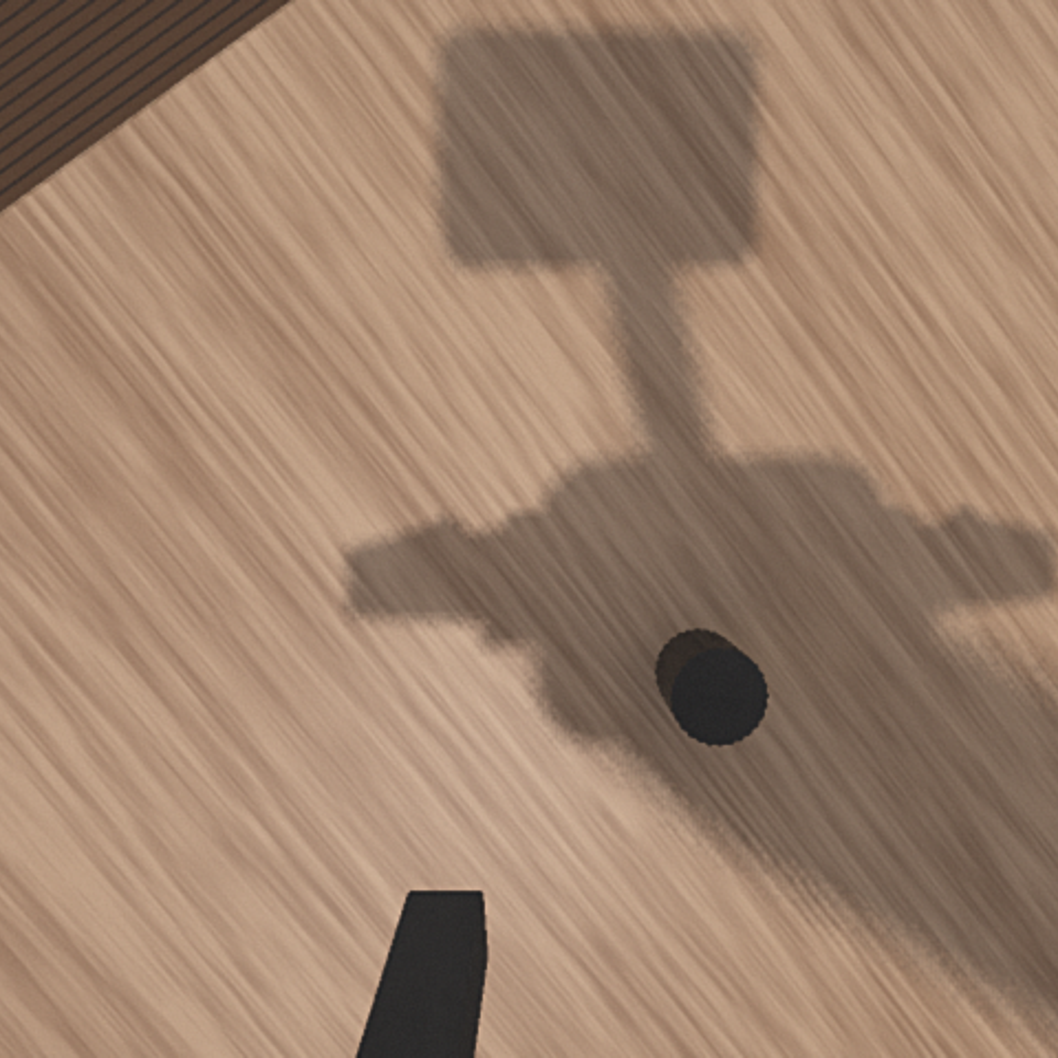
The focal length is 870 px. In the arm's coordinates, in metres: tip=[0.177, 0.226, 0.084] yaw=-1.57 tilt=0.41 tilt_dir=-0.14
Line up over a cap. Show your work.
Cap: pixel (710, 686)
Spot straight below the gripper: (690, 715)
Error right in the picture ~ 0.004 m
Error up in the picture ~ 0.005 m
Picture right, in the arm's axes = (cos(yaw), sin(yaw)) = (cos(-1.57), sin(-1.57)) = (0.001, -1.000)
Picture up, in the arm's axes = (-sin(yaw), cos(yaw)) = (1.000, 0.001)
Move = error right * picture right + error up * picture up = 0.004 * (0.001, -1.000) + 0.005 * (1.000, 0.001) = (0.005, -0.004) m
New position = tip + move = (0.177, 0.226) + (0.005, -0.004) = (0.182, 0.222) m
Distance to move = sqrt(0.005**2 + (-0.004)**2) = 0.006 m
Lined up already (within 0.02 m)? 0.006 < 0.02, so yes
